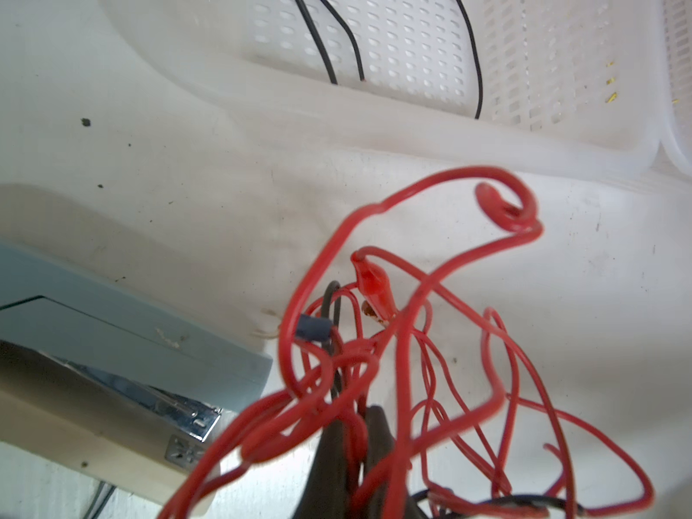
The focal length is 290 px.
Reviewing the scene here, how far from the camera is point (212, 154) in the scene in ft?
0.57

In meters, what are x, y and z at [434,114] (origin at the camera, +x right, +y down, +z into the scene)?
(0.032, -0.048, 0.102)

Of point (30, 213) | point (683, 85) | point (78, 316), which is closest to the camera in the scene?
point (78, 316)

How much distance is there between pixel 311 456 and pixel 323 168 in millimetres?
172

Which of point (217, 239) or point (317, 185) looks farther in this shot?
point (317, 185)

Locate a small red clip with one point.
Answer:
[375,288]

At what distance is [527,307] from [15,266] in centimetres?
32.7

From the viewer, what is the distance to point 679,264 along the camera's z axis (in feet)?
1.20

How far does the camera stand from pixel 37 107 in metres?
0.15

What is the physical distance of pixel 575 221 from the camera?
0.29 meters

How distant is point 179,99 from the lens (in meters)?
0.17

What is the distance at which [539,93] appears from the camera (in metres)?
0.20

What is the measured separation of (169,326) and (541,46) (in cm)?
28.8

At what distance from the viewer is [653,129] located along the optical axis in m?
0.16

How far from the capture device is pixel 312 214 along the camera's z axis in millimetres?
192

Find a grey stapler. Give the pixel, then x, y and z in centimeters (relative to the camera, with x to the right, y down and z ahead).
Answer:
[121, 342], at (-9.4, 3.2, 12.5)

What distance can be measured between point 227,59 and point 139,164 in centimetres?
11.3

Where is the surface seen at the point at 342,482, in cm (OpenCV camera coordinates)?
(-0.1, 4.7, 6.6)

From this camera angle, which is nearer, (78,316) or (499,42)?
(78,316)
